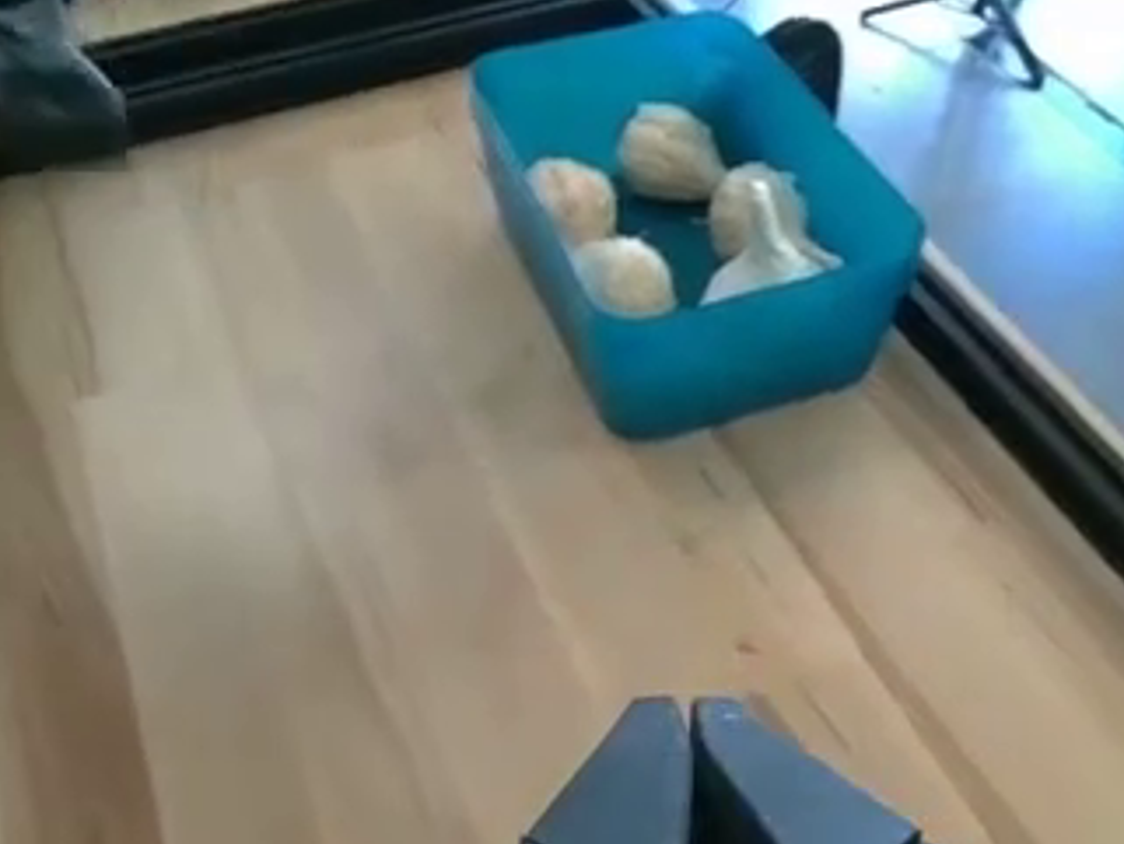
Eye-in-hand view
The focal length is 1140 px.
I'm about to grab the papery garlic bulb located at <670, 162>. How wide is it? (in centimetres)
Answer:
4.5 centimetres.
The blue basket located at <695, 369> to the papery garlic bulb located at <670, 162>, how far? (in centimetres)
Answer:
14.1 centimetres.
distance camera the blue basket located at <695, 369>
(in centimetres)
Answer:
39.9 centimetres.
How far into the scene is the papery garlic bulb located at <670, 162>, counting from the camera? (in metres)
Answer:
0.494 metres.
